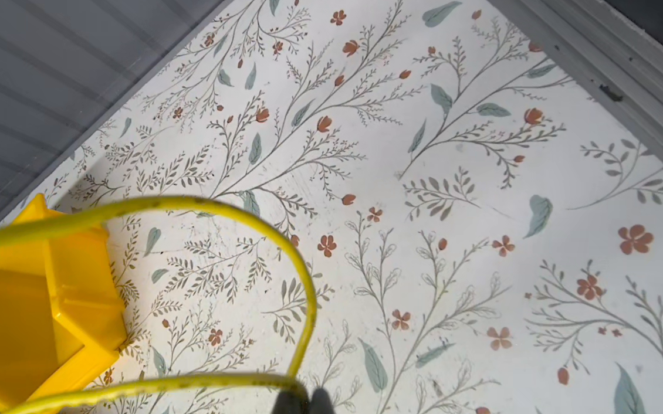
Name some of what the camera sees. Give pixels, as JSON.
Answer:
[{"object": "thin bright yellow flexible wire", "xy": [177, 205]}]

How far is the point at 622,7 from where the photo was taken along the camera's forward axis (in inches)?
12.29

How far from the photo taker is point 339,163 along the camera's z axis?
34.0 centimetres

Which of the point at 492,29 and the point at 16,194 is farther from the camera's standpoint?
the point at 16,194

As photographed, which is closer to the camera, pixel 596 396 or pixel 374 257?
pixel 596 396

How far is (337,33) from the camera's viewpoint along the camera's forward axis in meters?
0.38

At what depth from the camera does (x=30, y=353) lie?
402 mm

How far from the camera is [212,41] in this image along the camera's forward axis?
1.508 feet

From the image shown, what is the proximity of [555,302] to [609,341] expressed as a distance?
0.03 m

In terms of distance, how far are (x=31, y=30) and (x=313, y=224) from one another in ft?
1.32

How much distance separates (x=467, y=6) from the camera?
32.7 cm

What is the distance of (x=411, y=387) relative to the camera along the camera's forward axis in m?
0.27

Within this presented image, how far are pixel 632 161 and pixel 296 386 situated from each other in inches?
9.98

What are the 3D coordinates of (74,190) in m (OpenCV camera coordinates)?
(-0.342, -0.021, 0.502)

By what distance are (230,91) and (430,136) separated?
23.1cm

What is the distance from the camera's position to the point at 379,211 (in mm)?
314

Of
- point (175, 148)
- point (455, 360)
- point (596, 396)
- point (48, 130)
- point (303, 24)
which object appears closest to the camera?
point (596, 396)

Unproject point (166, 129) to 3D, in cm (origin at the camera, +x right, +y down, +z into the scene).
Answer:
(-19.8, -8.7, 45.4)
